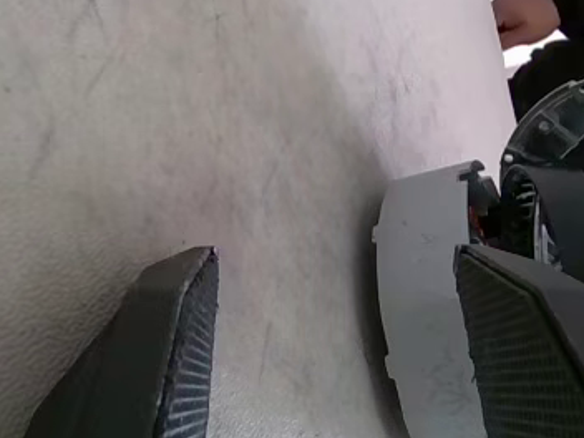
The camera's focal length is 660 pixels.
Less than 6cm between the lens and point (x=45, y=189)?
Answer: No
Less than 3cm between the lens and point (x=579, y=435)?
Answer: No
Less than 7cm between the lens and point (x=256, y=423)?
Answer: No
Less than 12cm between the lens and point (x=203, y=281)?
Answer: Yes
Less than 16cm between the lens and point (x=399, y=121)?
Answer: No
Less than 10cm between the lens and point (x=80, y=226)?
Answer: Yes
